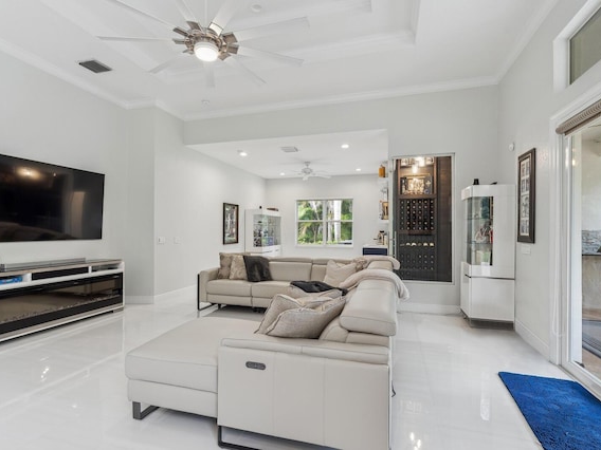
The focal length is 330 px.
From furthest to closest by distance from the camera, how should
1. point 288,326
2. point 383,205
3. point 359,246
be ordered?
point 359,246, point 383,205, point 288,326

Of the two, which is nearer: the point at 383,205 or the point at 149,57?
the point at 149,57

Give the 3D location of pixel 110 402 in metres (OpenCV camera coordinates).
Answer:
(-1.36, 1.27, 2.33)

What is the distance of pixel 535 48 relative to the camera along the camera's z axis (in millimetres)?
3451

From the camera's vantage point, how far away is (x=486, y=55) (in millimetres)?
4081

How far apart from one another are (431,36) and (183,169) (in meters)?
4.60

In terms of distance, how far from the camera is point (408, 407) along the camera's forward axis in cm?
234

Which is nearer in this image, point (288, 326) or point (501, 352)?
point (288, 326)

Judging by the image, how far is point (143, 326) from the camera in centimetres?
418

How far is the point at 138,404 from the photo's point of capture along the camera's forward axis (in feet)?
6.96

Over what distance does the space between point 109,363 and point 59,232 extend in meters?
2.36

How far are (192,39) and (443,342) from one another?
3.92 meters

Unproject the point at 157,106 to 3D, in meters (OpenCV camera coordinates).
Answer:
(-2.39, -1.98, 5.42)

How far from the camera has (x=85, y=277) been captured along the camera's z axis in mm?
4369

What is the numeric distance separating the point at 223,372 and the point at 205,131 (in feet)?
16.8

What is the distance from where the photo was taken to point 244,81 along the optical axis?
15.6ft

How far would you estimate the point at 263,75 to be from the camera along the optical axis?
4548mm

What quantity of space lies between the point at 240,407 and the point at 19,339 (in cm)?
335

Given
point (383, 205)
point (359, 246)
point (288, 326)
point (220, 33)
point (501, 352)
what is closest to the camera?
point (288, 326)

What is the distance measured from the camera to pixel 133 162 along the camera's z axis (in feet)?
18.1

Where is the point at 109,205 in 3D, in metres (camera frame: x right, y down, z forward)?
(-3.10, -0.32, 5.28)

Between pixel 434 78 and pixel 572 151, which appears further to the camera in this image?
pixel 434 78

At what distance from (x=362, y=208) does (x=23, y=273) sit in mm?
7950
